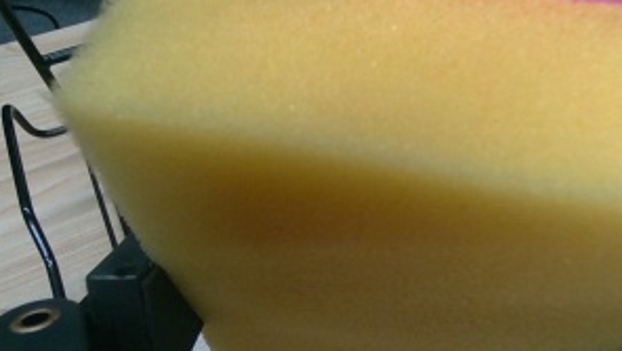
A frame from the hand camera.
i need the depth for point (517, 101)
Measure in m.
0.035 metres from the camera.
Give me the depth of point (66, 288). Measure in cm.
About 18.9 centimetres from the camera.
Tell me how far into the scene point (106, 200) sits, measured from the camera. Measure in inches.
Around 8.4 inches.
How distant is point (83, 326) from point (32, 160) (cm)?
It's about 19.7 centimetres.
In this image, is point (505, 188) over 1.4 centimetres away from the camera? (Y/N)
Y
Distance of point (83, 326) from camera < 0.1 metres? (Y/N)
Y
